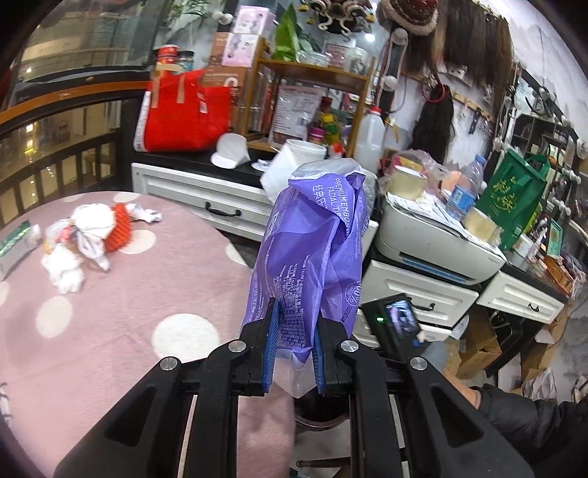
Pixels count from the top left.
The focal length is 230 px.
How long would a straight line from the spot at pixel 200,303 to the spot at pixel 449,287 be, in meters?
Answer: ~0.664 meters
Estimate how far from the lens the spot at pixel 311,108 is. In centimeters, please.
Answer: ~59.4 centimeters
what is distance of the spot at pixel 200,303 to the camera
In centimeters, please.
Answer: ~23.8 centimeters
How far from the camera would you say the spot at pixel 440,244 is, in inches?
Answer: ~18.4 inches
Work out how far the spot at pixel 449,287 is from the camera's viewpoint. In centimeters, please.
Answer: ~56.1 centimeters
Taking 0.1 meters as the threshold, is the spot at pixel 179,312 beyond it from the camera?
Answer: Yes
